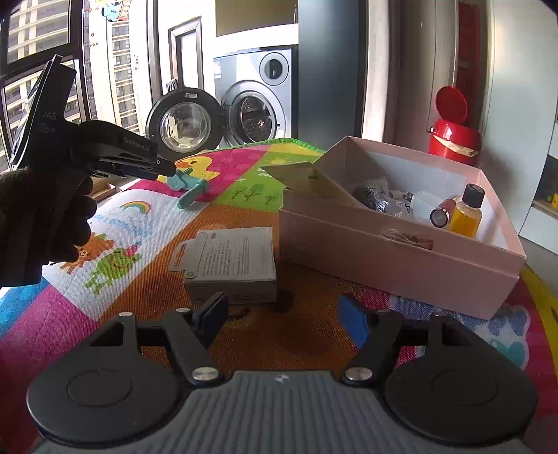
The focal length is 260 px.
Query: Guess how far pixel (218,72) is from the lens. Roughly is fine.
Result: Depth: 54 in.
Query: Guess how far pixel (227,24) is from the lens. Roughly is fine.
Result: Depth: 50 in.
Query: Guess how far pixel (302,92) is from the lens. Roughly is fine.
Result: Depth: 46 in.
